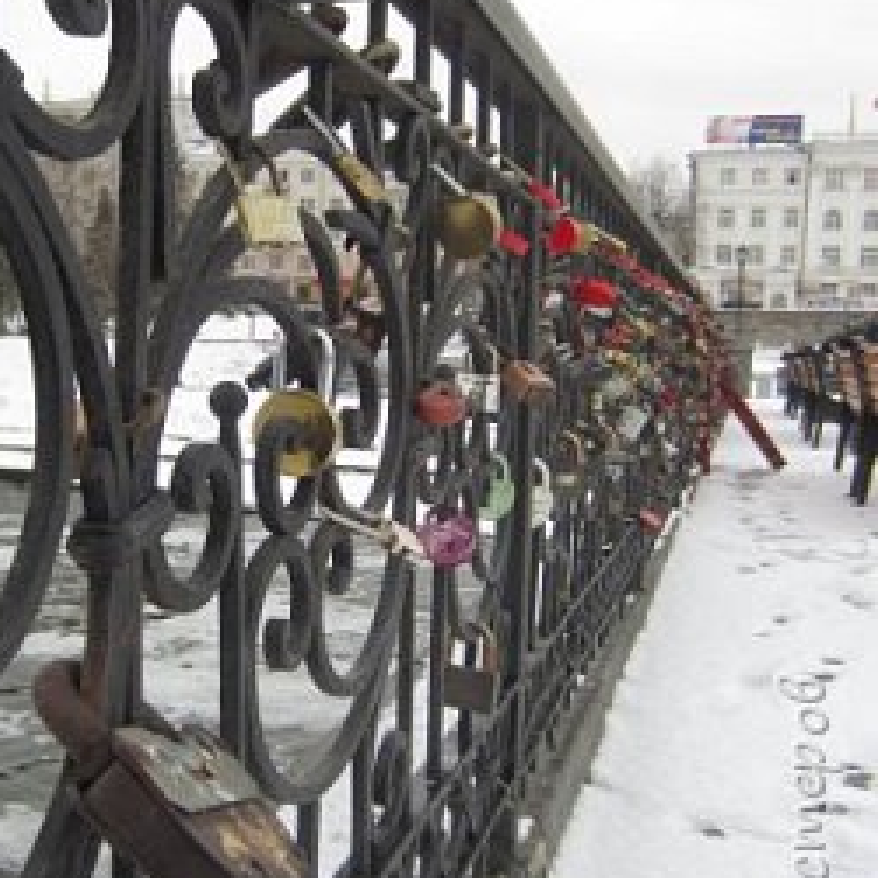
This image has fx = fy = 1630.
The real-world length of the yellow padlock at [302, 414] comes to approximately eight centimetres.
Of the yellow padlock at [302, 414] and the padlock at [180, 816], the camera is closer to the padlock.
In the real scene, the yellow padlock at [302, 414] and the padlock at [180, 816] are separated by twenty-eight centimetres, point to point.
